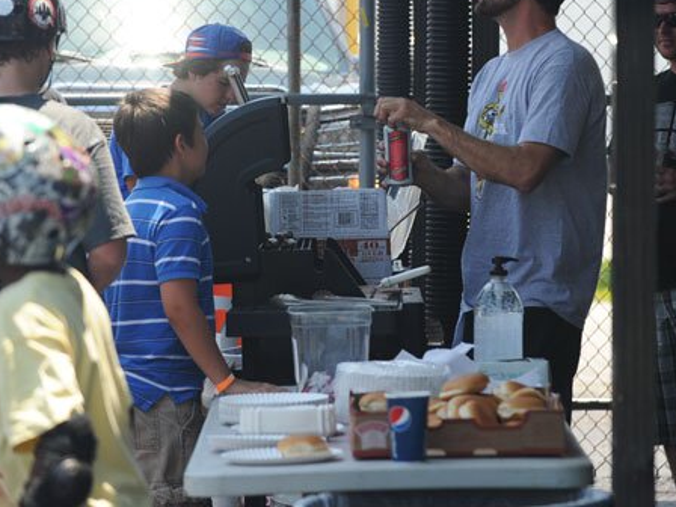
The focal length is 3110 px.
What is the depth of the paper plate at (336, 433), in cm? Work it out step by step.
Edges: (232, 433), (345, 431)
Actual span: about 24.3 cm
Span in the image = sqrt((345 - 232)^2 + (433 - 431)^2) = 113 px
Depth = focal length * actual span / span in the image = 3110 * 24.3 / 113 = 668.8 cm
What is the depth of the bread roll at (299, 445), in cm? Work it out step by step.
Edges: (276, 447), (328, 444)
Actual span: about 10.2 cm
Span in the image = sqrt((328 - 276)^2 + (447 - 444)^2) = 52 px
Depth = focal length * actual span / span in the image = 3110 * 10.2 / 52 = 610.0 cm
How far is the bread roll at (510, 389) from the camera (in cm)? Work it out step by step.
Edges: (494, 391), (526, 386)
Actual span: about 6.9 cm
Span in the image = sqrt((526 - 494)^2 + (391 - 386)^2) = 32 px
Depth = focal length * actual span / span in the image = 3110 * 6.9 / 32 = 670.6 cm
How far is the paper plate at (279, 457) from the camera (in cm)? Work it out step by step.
Edges: (222, 456), (341, 456)
Actual span: about 23.3 cm
Span in the image = 341 - 222 = 119 px
Depth = focal length * actual span / span in the image = 3110 * 23.3 / 119 = 608.9 cm
